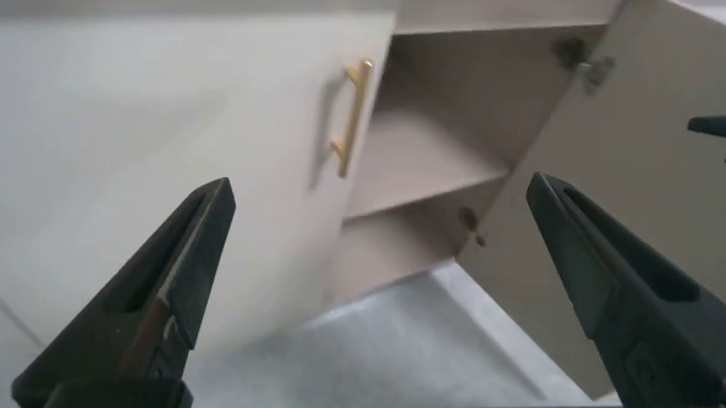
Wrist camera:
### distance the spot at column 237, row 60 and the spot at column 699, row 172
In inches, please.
20.6

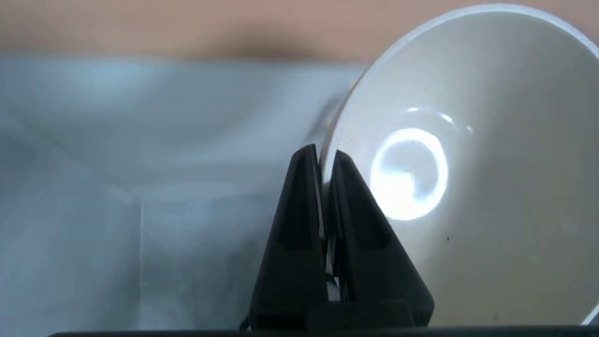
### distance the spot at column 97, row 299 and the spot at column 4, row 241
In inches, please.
11.0

